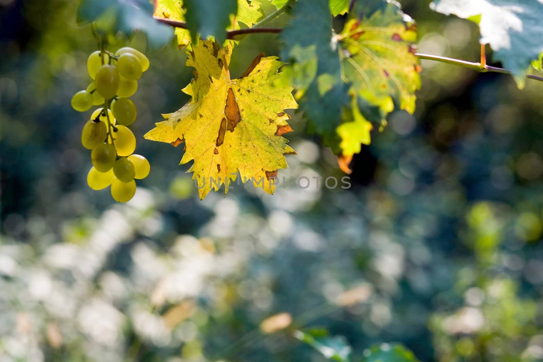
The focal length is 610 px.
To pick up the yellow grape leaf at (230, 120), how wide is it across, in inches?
4.0
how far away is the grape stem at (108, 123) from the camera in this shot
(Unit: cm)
41.4
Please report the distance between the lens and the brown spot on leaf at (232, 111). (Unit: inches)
15.9
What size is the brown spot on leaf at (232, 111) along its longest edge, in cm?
2.9
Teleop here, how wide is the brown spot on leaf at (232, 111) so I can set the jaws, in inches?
0.4
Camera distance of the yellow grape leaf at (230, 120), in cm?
40.7
